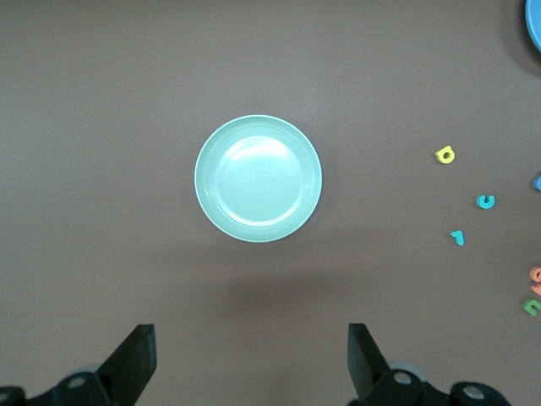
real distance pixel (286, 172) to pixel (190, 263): 21.8 centimetres
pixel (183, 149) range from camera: 52.6 centimetres
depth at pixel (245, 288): 55.0 centimetres
